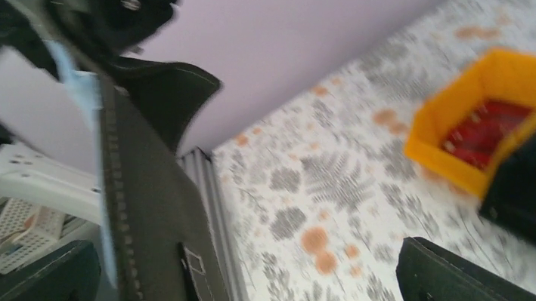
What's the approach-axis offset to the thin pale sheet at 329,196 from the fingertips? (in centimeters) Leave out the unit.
35.3
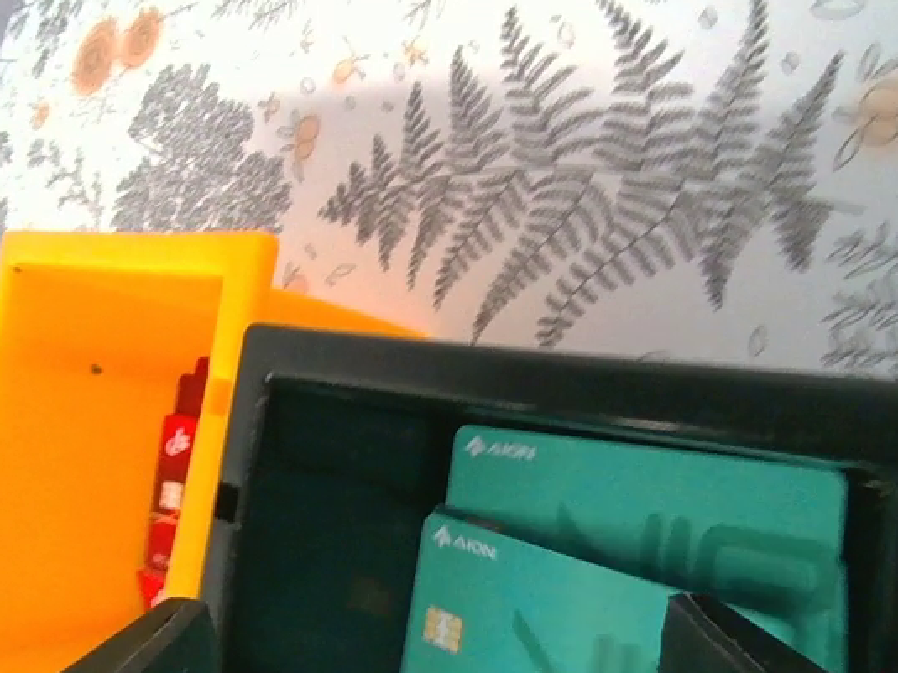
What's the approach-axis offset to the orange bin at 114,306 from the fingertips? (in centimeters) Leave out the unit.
13.6
